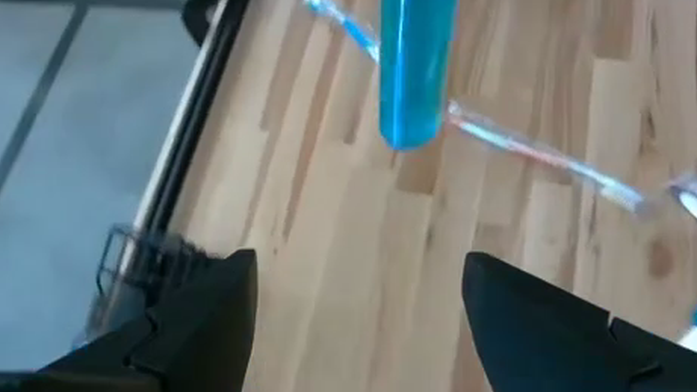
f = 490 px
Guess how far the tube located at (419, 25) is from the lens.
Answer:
~13.9 cm
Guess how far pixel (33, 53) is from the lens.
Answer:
~190.1 cm
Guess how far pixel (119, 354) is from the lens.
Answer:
~6.1 cm
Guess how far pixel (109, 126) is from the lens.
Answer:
~169.3 cm
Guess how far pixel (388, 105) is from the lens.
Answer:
~15.9 cm
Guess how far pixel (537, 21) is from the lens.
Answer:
~54.5 cm
